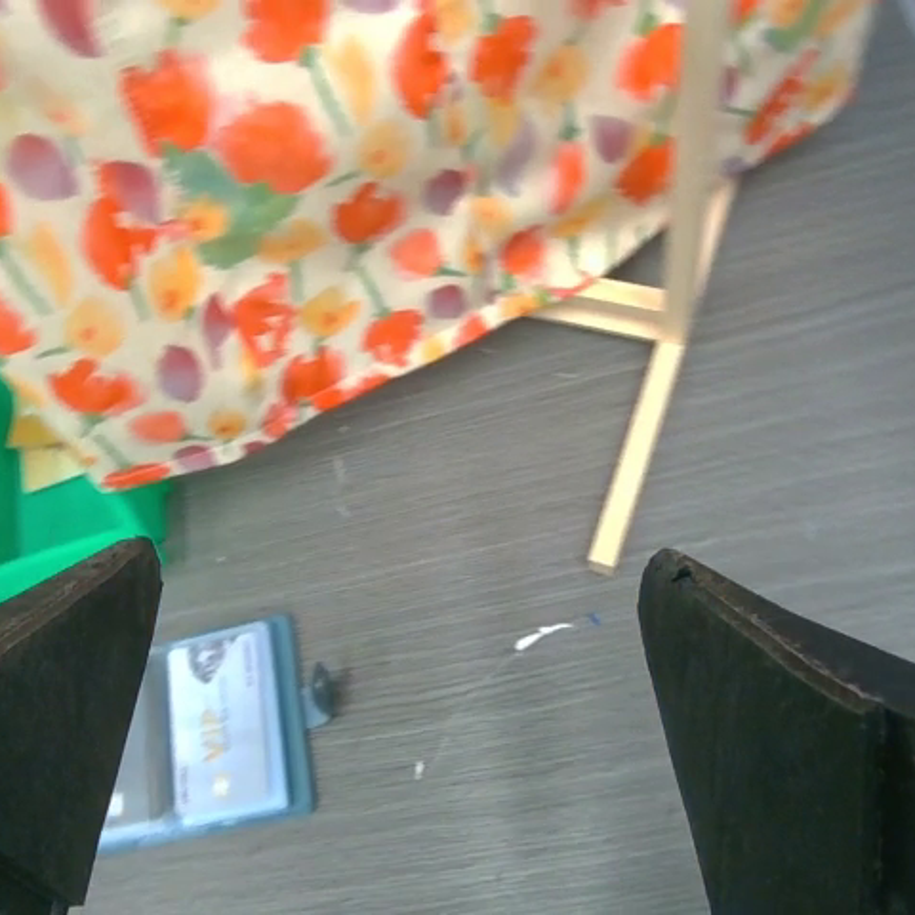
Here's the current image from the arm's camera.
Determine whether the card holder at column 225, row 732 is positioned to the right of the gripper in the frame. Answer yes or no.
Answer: No.
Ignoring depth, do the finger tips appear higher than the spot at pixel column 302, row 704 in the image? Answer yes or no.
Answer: Yes.
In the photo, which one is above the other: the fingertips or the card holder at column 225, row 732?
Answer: The fingertips.
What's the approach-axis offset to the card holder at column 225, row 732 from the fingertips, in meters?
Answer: Around 0.087 meters.
